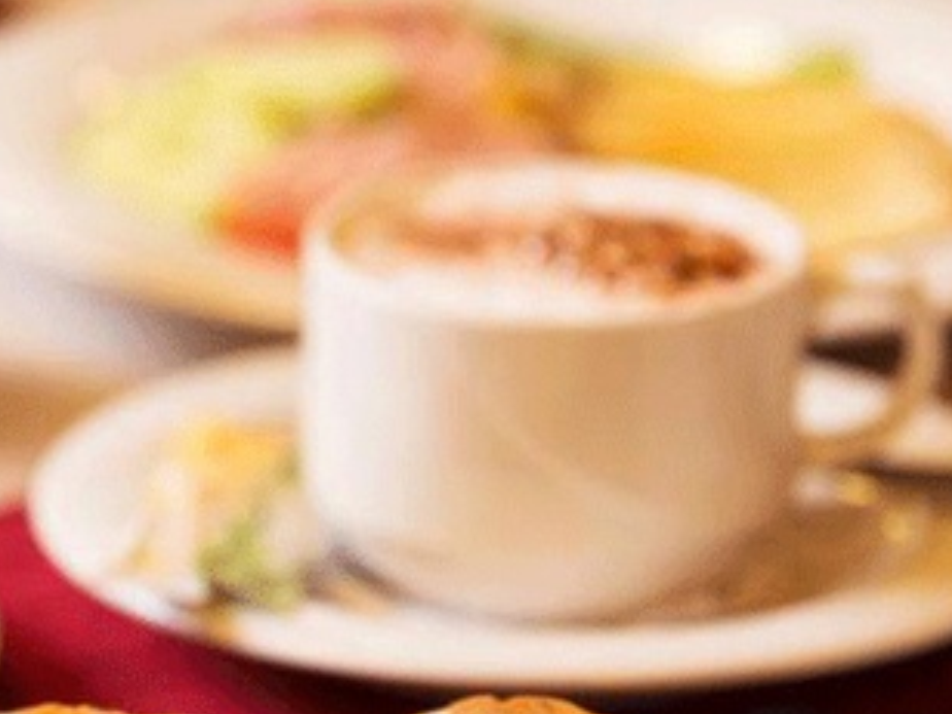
In this picture, how far from the camera is the coffee saucer located at column 669, row 644?
90.1 centimetres.

In this picture, how far from the camera is the white coffee cup located at column 567, row 381?
90.5 centimetres.

In this picture, how far from the camera is the spot at pixel column 391, row 255?
93.6 centimetres.

In this picture, how far from the camera is the spot at pixel column 437, row 381?
91.2 centimetres.

In this picture, how far from the camera is the spot at pixel column 258, row 459?
96.9 centimetres.

